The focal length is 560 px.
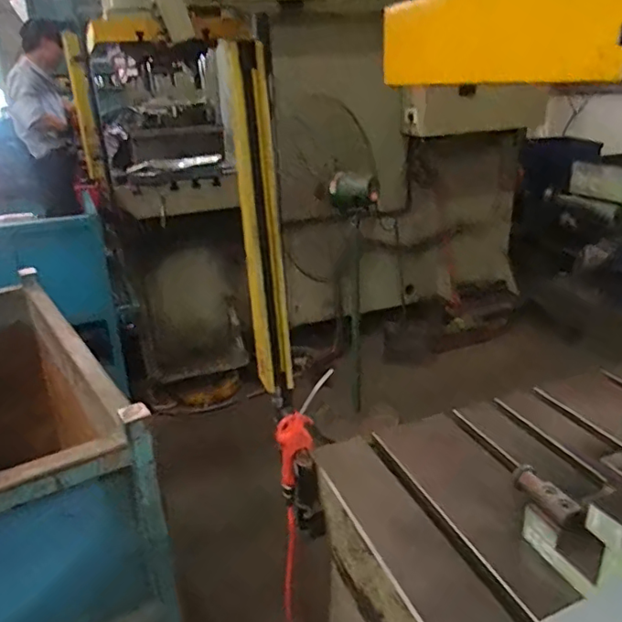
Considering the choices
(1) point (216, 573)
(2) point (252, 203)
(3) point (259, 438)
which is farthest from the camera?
(3) point (259, 438)

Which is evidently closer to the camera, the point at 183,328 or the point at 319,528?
the point at 319,528

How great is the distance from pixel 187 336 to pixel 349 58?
1.560 meters

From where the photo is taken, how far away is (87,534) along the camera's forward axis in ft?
3.360

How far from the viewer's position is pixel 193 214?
259.8cm

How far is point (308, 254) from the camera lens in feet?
9.790

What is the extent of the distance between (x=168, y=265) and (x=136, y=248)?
0.563ft

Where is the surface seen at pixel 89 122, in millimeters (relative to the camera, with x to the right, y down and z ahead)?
(-843, -717, 2118)

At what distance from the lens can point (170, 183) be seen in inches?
96.81

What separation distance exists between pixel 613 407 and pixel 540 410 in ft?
0.560

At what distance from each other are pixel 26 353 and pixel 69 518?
0.882 metres

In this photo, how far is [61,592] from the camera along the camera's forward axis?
103.3 cm

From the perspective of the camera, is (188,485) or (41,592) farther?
(188,485)

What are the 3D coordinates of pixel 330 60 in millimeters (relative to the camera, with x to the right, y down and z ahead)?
(91, -1161, 2603)

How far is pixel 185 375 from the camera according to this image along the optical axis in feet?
9.402

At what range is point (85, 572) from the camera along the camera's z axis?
1.046 meters

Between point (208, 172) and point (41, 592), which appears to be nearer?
point (41, 592)

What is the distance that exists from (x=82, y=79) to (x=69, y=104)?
1.114ft

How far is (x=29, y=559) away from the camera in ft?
3.203

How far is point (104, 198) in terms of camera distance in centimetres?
237.3

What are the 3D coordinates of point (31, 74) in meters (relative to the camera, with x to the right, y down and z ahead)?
(-1.151, -0.973, 2.295)

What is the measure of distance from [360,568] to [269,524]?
64.66 inches

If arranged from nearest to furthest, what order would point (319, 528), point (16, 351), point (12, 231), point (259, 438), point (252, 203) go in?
1. point (252, 203)
2. point (319, 528)
3. point (16, 351)
4. point (12, 231)
5. point (259, 438)
